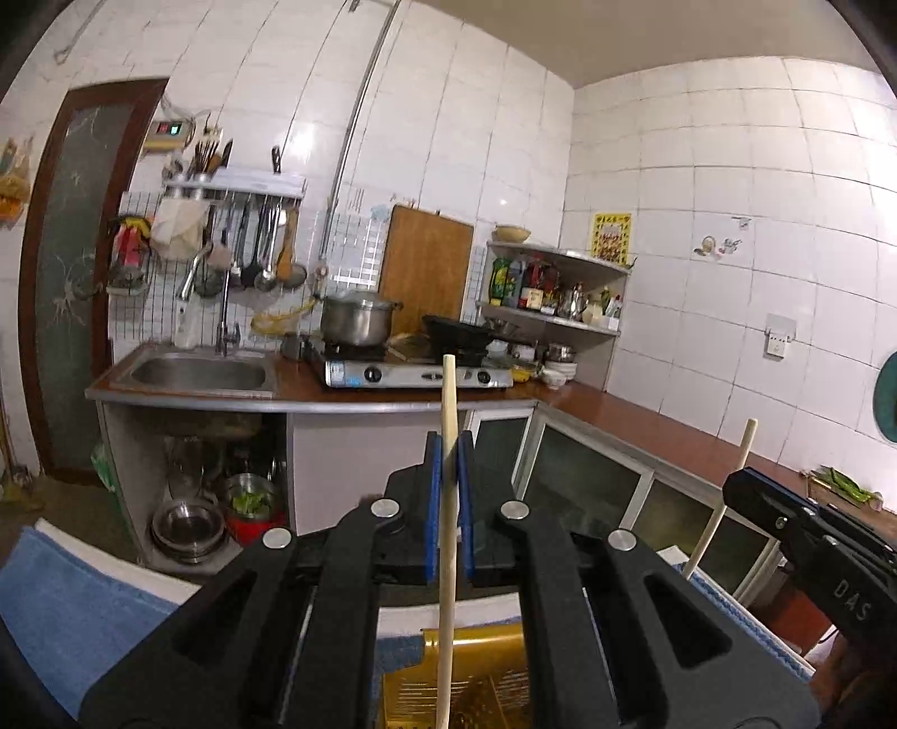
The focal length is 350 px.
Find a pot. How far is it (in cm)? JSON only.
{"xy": [353, 317], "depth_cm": 106.5}
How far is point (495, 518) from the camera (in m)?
0.075
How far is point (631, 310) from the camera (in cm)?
154.3
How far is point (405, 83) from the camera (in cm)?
125.6
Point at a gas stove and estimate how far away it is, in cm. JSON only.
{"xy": [363, 368], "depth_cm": 100.0}
